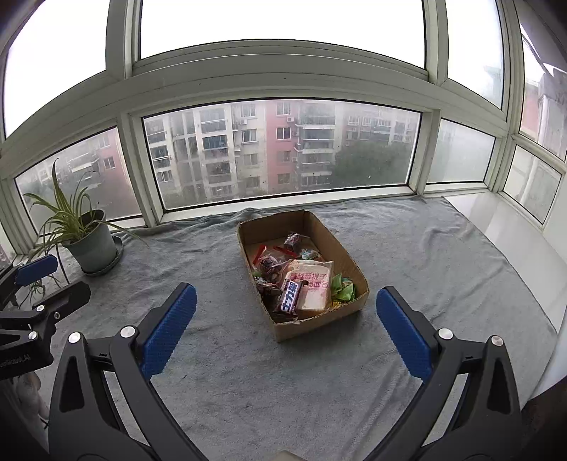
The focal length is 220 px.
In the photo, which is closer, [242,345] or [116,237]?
[242,345]

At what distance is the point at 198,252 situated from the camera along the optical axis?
471 mm

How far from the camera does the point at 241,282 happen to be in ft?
1.33

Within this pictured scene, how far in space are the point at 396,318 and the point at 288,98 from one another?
52.4 centimetres

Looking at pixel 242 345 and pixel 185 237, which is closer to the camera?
pixel 242 345

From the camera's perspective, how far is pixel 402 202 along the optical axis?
2.140 feet

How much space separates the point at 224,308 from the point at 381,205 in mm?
533

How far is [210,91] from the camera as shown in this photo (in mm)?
373

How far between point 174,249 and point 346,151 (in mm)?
535

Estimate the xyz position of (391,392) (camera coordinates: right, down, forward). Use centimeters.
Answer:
(15.5, 24.3, 21.9)

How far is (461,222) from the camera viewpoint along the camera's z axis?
55.8cm

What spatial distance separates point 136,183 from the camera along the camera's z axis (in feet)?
1.46

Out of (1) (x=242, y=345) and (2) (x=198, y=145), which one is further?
(2) (x=198, y=145)

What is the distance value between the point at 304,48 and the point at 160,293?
62.6 centimetres

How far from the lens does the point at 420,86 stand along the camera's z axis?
1.420 ft

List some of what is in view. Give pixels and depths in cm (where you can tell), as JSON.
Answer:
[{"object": "grey blanket", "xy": [425, 270], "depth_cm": 41.3}, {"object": "shallow cardboard box", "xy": [346, 259], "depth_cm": 38.3}, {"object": "bare white ledge", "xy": [514, 234]}, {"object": "pink bread pack", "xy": [314, 284], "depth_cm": 34.1}]

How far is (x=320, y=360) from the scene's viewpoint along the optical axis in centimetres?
28.0

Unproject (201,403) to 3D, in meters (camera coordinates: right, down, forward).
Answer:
(-0.117, 0.250, 0.214)
